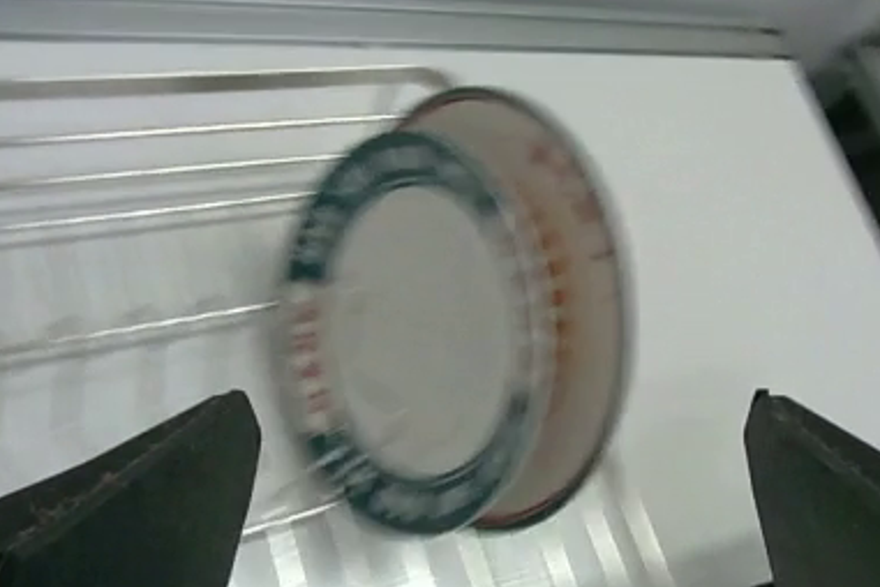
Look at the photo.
Prompt: How far must I translate sideways so my jaws align with the dish rack at <8, 303>?
[A] right 9.7 inches
[B] left 9.7 inches
Response: [B] left 9.7 inches

Prompt: how far ahead along the gripper direction is the dish rack at <8, 303>
[A] 7.8 inches
[B] 3.9 inches
Response: [A] 7.8 inches

